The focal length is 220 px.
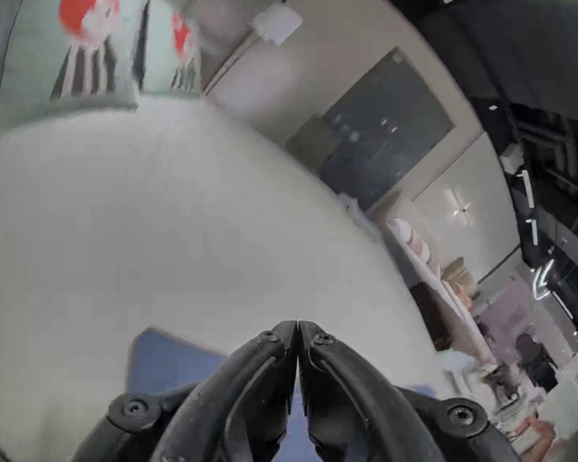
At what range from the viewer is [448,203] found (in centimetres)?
308.4

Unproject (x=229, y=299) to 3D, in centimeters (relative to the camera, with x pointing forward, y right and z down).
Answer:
(30.5, -8.6, 9.8)

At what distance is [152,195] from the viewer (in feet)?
1.08

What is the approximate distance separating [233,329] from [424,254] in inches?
133.95

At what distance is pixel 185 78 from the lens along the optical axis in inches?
27.29

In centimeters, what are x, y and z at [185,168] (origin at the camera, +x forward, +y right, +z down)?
(44.7, -23.0, -13.6)

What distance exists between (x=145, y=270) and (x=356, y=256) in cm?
73.1

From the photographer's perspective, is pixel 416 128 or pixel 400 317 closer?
pixel 400 317

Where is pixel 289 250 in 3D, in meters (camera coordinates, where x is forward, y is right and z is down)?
(0.518, 0.002, 0.047)

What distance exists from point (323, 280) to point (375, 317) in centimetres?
21.6

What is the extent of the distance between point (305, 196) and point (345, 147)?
214.6cm

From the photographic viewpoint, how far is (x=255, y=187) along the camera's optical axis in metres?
0.64

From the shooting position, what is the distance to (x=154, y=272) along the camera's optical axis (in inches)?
9.82

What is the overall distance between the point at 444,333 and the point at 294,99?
113.61 inches

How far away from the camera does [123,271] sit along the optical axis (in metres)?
0.22

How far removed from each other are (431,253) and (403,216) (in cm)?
85.2

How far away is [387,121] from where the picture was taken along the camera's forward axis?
250.4 cm

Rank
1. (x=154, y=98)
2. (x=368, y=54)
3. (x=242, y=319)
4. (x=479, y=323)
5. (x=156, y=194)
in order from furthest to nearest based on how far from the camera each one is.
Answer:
(x=479, y=323), (x=368, y=54), (x=154, y=98), (x=156, y=194), (x=242, y=319)

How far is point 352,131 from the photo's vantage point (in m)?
2.59

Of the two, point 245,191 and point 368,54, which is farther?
point 368,54

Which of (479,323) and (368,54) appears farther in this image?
(479,323)

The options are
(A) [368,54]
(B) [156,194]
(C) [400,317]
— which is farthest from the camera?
(A) [368,54]

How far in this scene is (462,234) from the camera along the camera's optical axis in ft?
11.22
